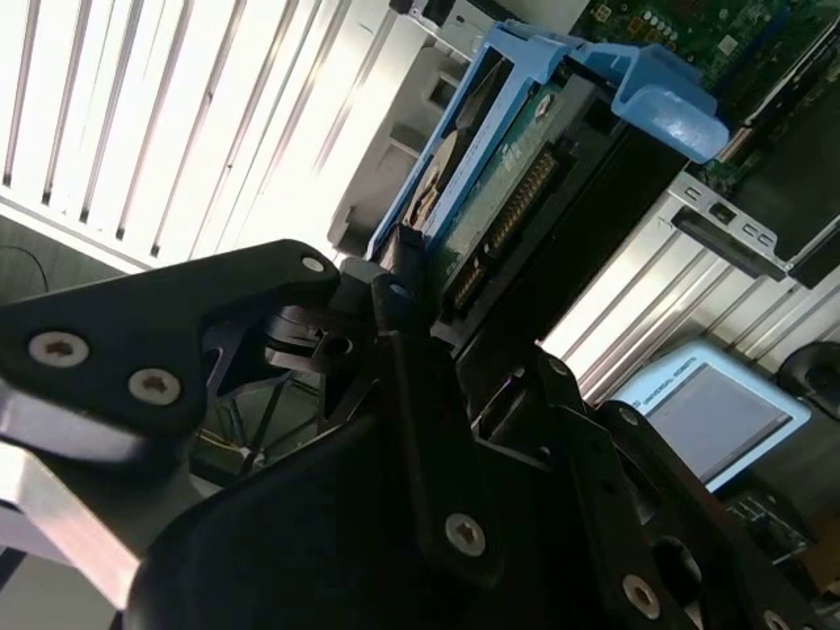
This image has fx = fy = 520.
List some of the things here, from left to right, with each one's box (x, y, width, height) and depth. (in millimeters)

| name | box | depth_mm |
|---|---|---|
| green circuit board | [574, 0, 212, 88] | 437 |
| green circuit board | [719, 0, 121, 122] | 404 |

